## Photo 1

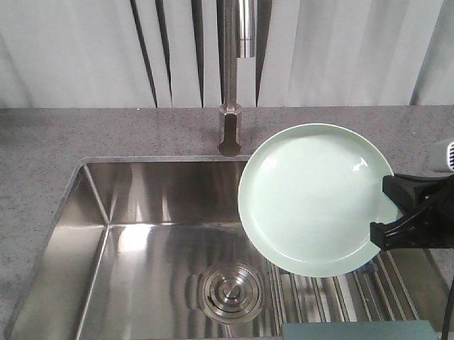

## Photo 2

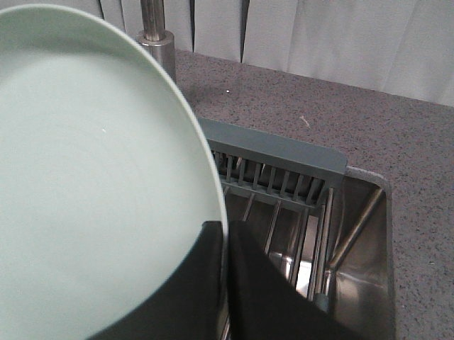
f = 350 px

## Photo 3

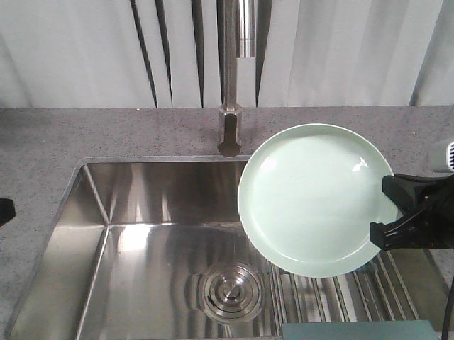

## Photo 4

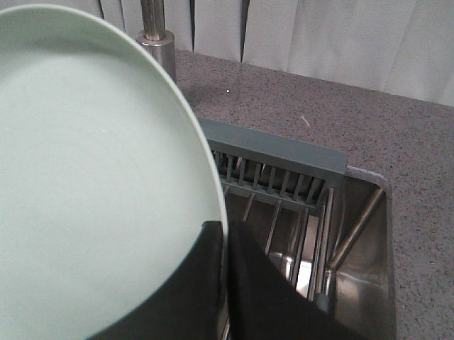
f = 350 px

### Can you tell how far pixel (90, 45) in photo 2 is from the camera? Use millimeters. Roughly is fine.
About 152 mm from the camera.

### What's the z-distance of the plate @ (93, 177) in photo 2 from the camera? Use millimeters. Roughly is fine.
Somewhere near 160 mm.

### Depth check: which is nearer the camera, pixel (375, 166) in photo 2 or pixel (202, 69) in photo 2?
That would be pixel (375, 166) in photo 2.

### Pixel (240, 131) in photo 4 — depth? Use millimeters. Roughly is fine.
It's about 437 mm away.

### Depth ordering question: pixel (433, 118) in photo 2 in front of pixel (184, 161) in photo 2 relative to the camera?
No

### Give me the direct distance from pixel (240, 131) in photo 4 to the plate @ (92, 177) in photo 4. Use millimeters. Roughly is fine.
289 mm

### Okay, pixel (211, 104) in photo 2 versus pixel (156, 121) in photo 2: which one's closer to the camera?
Pixel (156, 121) in photo 2 is in front.

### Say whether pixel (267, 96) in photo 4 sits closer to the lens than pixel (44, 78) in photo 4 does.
No

